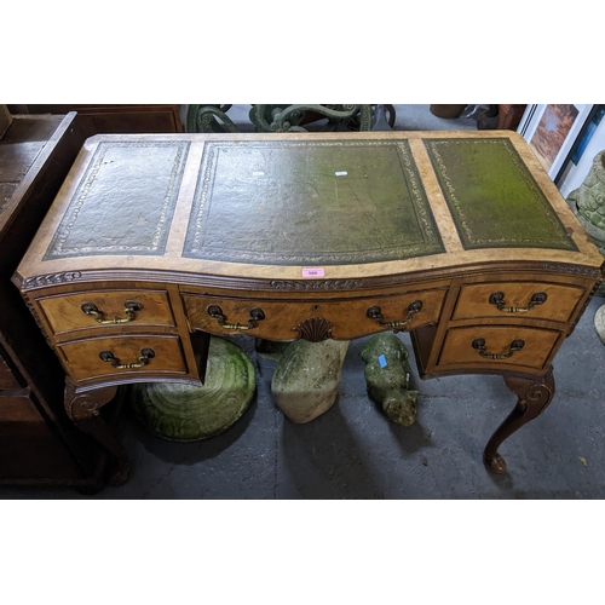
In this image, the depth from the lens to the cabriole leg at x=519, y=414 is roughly 1.70 meters.
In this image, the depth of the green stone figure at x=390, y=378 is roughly 1.98 meters.
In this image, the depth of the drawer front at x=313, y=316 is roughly 1.46 meters.
